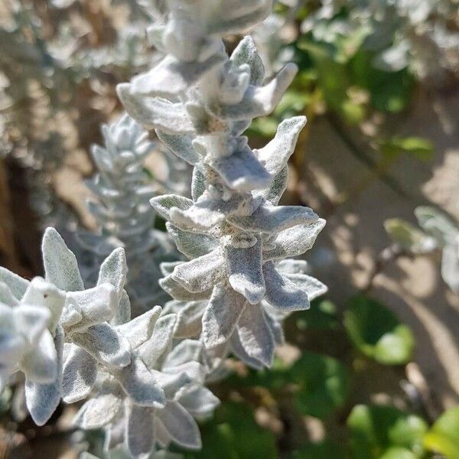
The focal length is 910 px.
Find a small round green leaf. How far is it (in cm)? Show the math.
Pixel: (385, 433)
Edge pixels: (349, 428), (422, 437)
Size in the image = √((422 − 349)² + (437 − 428)²) = 74 px
True size ≈ 2.7 cm
Depth = focal length × true size / size in the image = 910 × 2.7 / 74 = 33.2 cm
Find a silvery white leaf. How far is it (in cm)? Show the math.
Pixel: (46, 392)
Edge pixels: (36, 424), (63, 331)
Size in the image = √((63 − 36)² + (424 − 331)²) = 97 px
True size ≈ 2.2 cm
Depth = focal length × true size / size in the image = 910 × 2.2 / 97 = 20.6 cm
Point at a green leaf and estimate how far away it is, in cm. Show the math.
Pixel: (235, 436)
Edge pixels: (202, 434), (275, 437)
Size in the image = √((275 − 202)² + (437 − 434)²) = 73 px
True size ≈ 2.6 cm
Depth = focal length × true size / size in the image = 910 × 2.6 / 73 = 32.4 cm
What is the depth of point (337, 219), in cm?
39.2
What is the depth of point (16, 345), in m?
0.20
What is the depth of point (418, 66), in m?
0.40
